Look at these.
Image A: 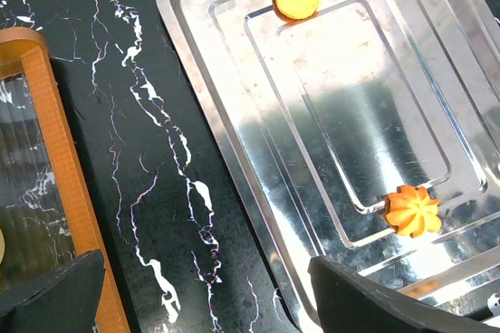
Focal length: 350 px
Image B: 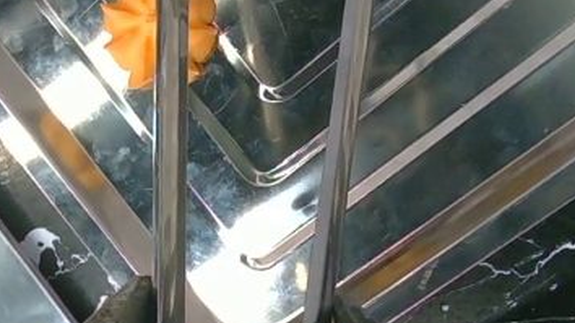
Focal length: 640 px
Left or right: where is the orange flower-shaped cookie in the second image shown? left
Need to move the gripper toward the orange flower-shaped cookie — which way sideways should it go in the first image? right
